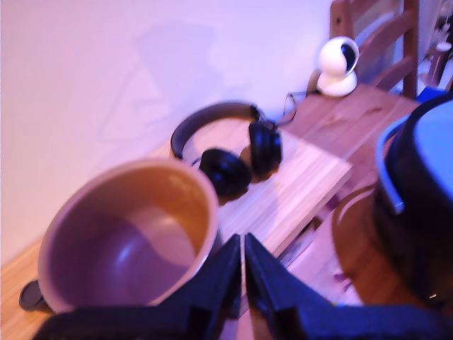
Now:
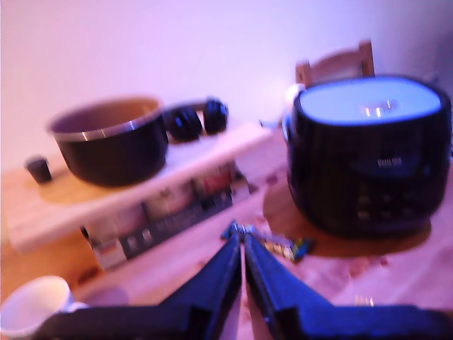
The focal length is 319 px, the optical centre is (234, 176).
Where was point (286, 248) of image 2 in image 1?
hidden
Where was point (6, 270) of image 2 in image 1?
out of view
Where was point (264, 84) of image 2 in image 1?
[294, 46]
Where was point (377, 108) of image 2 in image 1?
out of view
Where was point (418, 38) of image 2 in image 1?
out of view
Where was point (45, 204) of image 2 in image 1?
hidden
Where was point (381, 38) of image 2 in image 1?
out of view
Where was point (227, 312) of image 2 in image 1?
on the gripper
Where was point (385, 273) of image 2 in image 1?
out of view
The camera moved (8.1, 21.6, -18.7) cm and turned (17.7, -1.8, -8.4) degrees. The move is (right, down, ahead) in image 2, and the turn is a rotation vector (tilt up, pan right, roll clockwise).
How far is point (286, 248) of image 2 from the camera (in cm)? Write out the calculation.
In image 1: hidden, so can't triangulate
Estimated depth ~ 52.0 cm
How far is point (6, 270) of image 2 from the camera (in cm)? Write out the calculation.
In image 1: out of view, so can't triangulate
Estimated depth ~ 59.1 cm
